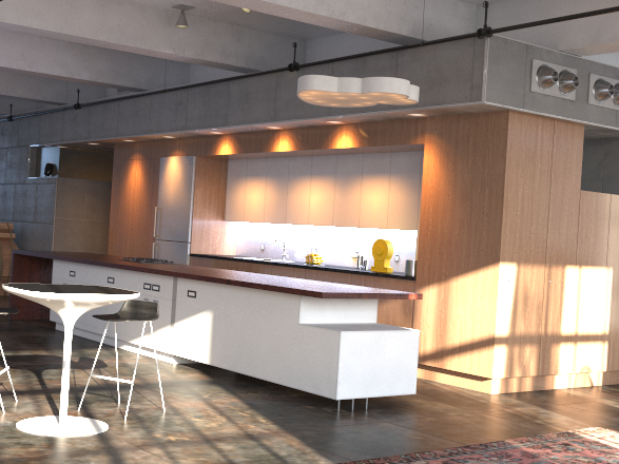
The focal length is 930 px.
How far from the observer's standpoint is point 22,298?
12.7m

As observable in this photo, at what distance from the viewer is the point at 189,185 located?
1329 cm

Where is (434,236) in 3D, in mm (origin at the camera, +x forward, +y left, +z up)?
(9619, -1276, -48)

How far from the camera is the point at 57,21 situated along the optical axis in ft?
33.2

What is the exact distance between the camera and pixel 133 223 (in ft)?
47.9

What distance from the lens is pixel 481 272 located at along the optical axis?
9.12 m

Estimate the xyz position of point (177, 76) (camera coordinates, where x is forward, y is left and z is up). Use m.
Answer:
(14.44, 2.05, 2.42)

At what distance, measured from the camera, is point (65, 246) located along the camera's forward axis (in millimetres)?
15951

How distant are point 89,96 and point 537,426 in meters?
11.5

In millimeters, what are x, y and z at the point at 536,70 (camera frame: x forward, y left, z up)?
(9011, -2148, 1539)

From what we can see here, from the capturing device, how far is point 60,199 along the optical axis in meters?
15.9

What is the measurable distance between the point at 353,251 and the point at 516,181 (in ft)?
10.2

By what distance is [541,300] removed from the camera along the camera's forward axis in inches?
369

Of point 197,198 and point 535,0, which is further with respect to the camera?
point 197,198

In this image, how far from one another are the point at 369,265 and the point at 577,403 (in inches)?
134

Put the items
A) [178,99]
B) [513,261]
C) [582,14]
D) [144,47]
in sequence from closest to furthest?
[582,14]
[513,261]
[144,47]
[178,99]

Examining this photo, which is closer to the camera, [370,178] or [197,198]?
[370,178]

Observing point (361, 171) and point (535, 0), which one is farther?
point (361, 171)

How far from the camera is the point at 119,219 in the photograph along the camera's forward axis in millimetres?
14975

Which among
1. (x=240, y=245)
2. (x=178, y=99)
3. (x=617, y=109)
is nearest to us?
(x=617, y=109)

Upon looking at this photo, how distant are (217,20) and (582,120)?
4543 millimetres

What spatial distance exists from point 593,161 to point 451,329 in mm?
2926

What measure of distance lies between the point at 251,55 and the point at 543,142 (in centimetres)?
415
